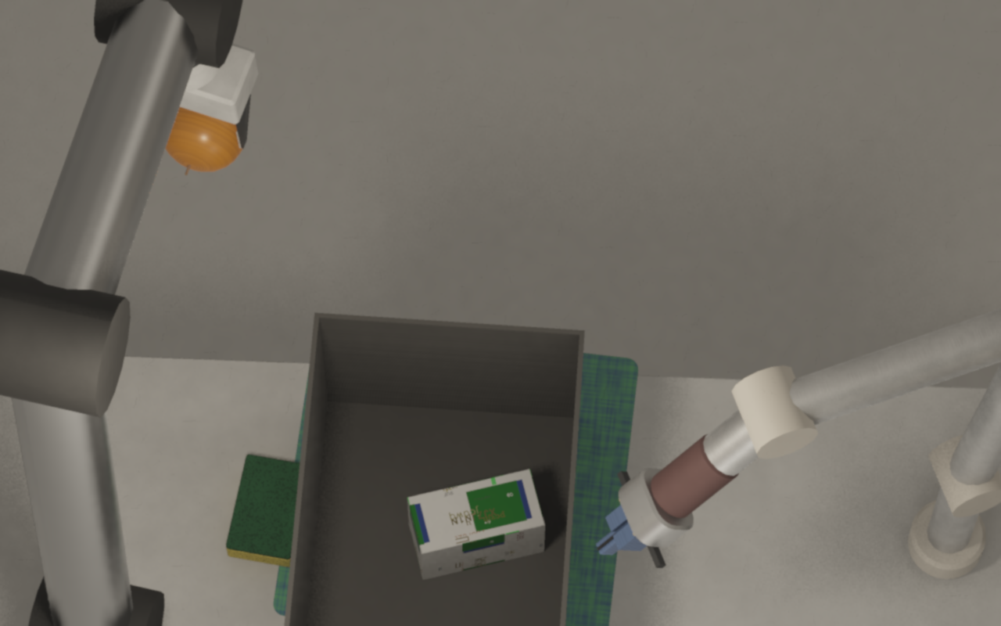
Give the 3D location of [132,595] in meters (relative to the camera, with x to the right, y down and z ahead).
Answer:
(-0.344, 0.264, 3.548)

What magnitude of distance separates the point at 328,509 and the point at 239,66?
1.913 ft

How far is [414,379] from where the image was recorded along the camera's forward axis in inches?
148.36

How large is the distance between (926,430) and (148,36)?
3.360 feet

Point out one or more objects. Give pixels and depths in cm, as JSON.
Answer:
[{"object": "sponge", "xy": [264, 511], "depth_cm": 376.5}]

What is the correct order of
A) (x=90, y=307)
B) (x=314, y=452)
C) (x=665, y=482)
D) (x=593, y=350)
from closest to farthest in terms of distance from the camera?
1. (x=90, y=307)
2. (x=665, y=482)
3. (x=314, y=452)
4. (x=593, y=350)

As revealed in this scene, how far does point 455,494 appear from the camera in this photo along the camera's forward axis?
3717 mm

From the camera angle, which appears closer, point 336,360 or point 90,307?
point 90,307

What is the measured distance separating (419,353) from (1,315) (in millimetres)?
742

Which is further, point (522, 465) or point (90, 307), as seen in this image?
point (522, 465)

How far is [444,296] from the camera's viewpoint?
4634 mm

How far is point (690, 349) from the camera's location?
4.608 meters

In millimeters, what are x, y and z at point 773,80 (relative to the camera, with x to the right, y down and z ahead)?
(342, -291, 4752)

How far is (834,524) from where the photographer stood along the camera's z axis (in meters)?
3.794

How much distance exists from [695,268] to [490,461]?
2.938ft

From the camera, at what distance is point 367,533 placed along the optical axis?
378.5 centimetres

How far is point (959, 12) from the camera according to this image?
4.790m

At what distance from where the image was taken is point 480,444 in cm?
382.3
